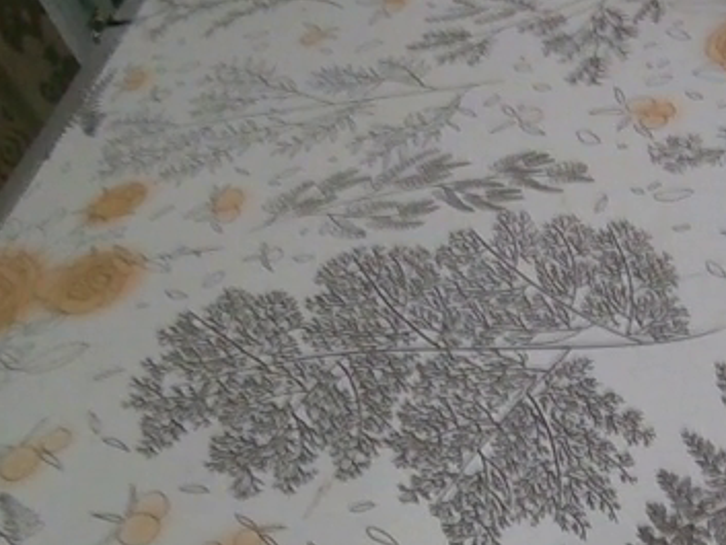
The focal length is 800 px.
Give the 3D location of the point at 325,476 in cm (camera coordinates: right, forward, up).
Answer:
(-0.9, 19.8, -5.0)

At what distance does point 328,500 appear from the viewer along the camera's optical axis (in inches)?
7.62

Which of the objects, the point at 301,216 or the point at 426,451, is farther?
the point at 301,216

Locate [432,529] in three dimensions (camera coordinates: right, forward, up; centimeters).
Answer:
(1.6, 18.0, -5.9)

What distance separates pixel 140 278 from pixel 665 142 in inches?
6.84

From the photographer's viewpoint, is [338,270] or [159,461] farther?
[338,270]

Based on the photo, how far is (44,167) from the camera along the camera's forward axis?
333 mm

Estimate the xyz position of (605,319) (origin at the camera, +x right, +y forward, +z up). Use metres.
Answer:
(0.064, 0.206, -0.012)

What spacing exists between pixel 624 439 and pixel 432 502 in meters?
0.048

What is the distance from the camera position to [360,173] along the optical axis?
10.88 inches

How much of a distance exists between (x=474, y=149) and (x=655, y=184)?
2.48 inches

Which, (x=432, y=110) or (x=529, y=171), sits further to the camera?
(x=432, y=110)

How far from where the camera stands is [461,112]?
28.5cm

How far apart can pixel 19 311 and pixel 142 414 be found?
74 mm

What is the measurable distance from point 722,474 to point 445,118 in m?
0.161

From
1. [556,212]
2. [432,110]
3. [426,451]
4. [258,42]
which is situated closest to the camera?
[426,451]

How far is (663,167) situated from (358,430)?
12.3 cm

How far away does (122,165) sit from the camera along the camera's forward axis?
31.9cm

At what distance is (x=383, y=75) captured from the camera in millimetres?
315

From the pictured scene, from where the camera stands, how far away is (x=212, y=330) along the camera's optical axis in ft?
0.803

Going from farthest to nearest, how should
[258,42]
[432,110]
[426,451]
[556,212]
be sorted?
[258,42] → [432,110] → [556,212] → [426,451]

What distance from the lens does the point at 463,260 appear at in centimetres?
23.5

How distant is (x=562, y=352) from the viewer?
0.666ft
